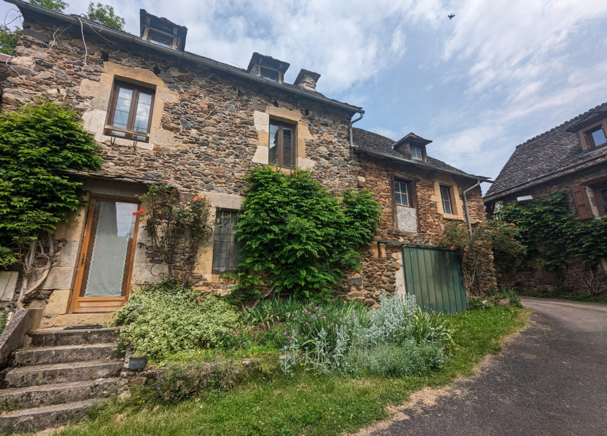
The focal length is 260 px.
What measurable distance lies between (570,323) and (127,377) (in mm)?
8564

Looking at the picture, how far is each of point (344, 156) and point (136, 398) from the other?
6.44 m

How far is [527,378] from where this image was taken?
11.6 ft

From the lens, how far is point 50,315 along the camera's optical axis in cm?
409

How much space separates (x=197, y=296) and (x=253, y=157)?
3.19 m

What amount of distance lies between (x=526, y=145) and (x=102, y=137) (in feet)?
58.5

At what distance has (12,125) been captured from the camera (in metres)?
4.08

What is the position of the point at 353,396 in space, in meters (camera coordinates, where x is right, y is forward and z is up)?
(0.57, 3.01, -2.04)

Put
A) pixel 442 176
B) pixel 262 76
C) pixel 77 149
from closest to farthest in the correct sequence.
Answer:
pixel 77 149 → pixel 262 76 → pixel 442 176

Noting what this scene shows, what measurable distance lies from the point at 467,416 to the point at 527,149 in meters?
15.3

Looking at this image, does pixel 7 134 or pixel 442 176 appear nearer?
pixel 7 134

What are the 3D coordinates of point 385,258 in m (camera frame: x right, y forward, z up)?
(2.20, 7.07, -1.08)

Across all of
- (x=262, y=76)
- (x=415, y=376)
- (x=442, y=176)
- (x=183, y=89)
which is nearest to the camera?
(x=415, y=376)

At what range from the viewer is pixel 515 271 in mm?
11273

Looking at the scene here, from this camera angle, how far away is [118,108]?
5.26 meters

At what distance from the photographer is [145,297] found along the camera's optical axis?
171 inches

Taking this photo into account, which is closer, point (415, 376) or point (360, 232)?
point (415, 376)

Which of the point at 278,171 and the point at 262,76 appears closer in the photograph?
the point at 278,171

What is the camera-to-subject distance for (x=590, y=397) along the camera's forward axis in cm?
302

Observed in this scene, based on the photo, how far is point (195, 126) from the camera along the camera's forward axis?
18.6 feet

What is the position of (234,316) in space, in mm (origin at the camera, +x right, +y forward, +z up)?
(-1189, 4551, -1701)

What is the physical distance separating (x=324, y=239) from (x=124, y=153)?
4288mm

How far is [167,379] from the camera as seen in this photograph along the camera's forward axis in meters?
3.01
